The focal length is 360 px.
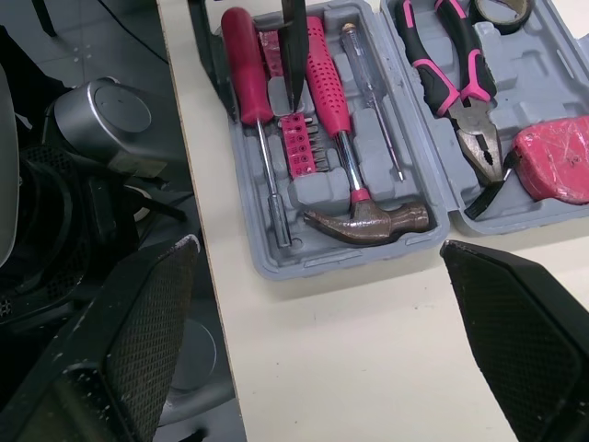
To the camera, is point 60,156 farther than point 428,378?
Yes

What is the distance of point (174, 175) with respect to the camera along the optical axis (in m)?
0.394

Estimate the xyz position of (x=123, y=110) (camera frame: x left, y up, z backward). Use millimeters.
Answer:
(163, 105, -339)

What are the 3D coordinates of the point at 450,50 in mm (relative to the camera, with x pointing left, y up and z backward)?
(-111, 124, -259)

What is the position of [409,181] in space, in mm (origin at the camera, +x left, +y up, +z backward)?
(-71, 25, -224)

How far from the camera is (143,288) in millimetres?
66

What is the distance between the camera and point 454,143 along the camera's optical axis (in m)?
0.225

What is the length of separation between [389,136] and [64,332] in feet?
0.696

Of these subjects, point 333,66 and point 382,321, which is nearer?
point 382,321

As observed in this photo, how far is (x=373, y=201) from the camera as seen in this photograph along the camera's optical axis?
21.7 cm

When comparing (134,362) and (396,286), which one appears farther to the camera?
(396,286)

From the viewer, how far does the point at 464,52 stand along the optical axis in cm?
24.8

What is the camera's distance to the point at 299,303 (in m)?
0.219

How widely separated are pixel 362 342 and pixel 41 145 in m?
0.276

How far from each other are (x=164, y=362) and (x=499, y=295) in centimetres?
7.2

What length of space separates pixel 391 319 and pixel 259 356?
3.17 inches

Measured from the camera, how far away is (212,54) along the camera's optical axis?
8.40 inches

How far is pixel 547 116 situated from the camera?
22.7cm

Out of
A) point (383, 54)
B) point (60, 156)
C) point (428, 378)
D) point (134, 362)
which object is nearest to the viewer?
point (134, 362)

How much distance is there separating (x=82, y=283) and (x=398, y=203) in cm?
22.0

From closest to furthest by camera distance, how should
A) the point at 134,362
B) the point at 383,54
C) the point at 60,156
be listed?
1. the point at 134,362
2. the point at 383,54
3. the point at 60,156

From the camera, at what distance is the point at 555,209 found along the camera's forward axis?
20.9 centimetres

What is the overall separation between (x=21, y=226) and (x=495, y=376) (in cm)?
26.0
